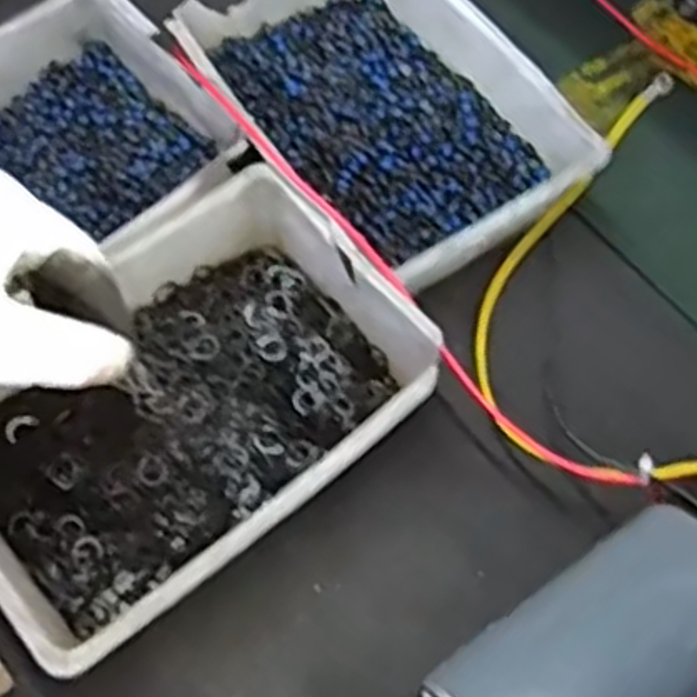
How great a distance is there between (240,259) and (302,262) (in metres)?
0.031

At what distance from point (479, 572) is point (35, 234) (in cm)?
23.3

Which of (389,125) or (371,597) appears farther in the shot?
(389,125)

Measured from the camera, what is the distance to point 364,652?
445 millimetres

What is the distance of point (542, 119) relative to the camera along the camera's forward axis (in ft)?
1.770

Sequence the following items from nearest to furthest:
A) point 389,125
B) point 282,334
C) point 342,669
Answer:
point 342,669 < point 282,334 < point 389,125

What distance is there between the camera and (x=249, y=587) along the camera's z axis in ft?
1.499

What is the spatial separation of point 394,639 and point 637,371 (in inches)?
7.09

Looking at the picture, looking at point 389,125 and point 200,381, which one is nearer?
point 200,381

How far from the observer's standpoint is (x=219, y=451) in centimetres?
47.2

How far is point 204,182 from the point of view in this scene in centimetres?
50.1

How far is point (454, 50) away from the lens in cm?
59.1

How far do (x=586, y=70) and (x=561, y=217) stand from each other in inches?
4.76

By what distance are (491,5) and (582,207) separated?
186mm

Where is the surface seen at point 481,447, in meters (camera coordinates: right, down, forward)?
(0.062, 0.047, 0.500)

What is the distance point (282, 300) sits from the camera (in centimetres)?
50.9

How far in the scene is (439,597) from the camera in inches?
17.99

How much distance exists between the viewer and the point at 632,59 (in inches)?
25.07

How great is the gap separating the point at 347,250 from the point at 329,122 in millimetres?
126

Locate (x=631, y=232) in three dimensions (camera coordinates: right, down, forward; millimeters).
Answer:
(152, -62, 567)

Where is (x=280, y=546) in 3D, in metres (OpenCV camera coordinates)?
(-0.029, 0.086, 0.466)

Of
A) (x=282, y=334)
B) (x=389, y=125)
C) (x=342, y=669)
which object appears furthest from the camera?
(x=389, y=125)

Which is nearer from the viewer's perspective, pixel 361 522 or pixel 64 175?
pixel 361 522
